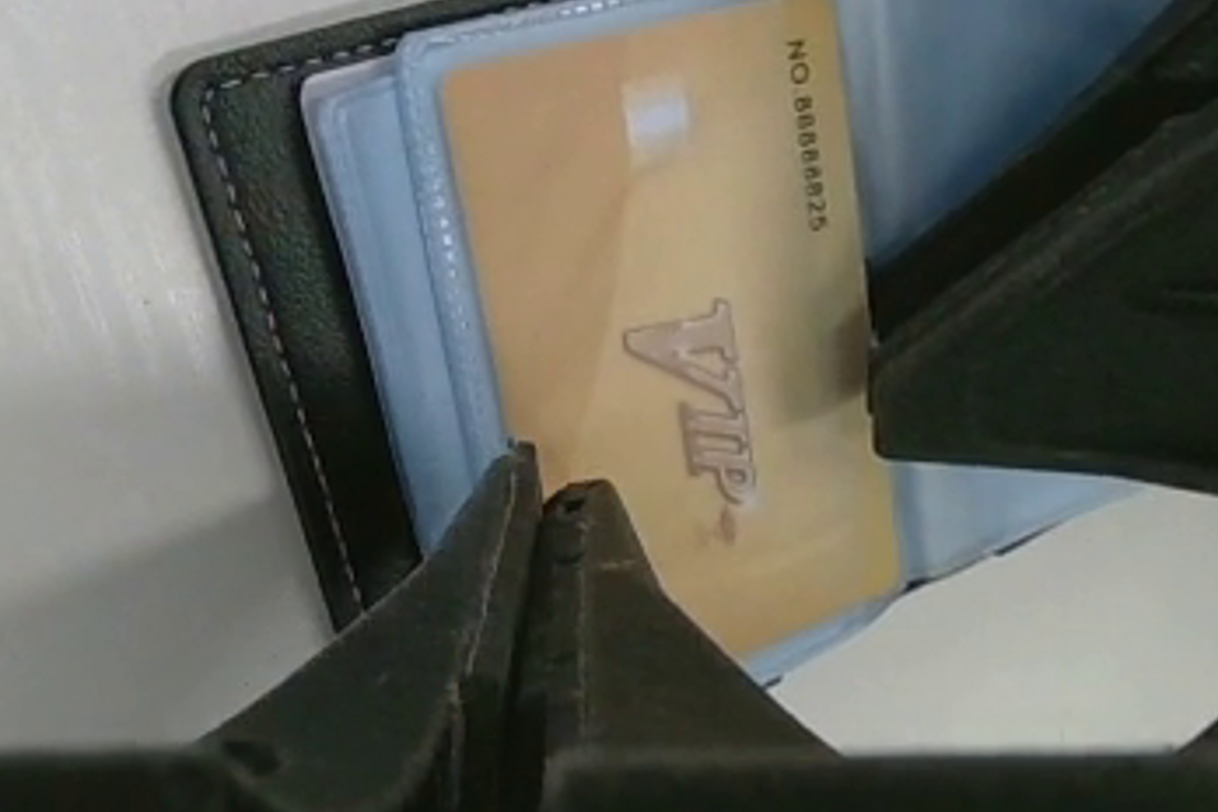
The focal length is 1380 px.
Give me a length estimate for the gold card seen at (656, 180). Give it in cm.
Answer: Approx. 8.3 cm
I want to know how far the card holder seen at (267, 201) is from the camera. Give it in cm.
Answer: Approx. 15.1 cm
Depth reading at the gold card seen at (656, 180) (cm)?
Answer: Approx. 16.7 cm
